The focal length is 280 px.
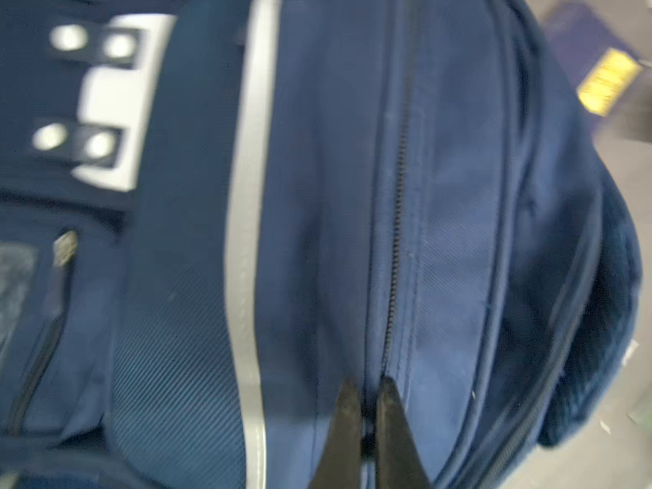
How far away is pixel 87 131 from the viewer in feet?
0.489

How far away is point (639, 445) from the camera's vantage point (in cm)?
30.0

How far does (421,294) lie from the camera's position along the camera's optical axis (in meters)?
0.099

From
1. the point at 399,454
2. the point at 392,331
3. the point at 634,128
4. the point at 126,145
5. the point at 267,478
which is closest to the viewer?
the point at 399,454

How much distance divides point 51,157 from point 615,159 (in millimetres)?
528

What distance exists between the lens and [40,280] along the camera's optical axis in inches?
6.04

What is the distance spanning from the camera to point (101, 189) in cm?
15.2

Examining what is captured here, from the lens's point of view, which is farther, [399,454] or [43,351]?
[43,351]

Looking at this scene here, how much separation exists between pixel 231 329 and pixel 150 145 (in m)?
0.086

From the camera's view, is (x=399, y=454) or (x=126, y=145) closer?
(x=399, y=454)

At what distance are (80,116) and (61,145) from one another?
1.6cm

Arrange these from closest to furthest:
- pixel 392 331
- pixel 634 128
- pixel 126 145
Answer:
pixel 392 331, pixel 126 145, pixel 634 128

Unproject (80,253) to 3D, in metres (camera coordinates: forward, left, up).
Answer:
(0.153, 0.116, -0.004)

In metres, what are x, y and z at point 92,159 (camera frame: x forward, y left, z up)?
(0.149, 0.109, 0.038)

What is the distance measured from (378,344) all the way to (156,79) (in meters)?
0.152

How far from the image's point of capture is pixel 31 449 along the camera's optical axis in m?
0.168

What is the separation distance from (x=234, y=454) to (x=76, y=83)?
17.8cm

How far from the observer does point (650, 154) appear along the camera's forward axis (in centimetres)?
31.7

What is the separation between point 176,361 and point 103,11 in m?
0.172

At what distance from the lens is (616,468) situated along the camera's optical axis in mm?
297

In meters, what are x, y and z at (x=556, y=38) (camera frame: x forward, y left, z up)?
(0.299, -0.278, 0.232)

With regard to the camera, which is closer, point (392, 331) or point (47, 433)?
point (392, 331)

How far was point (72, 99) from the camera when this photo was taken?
0.152 metres
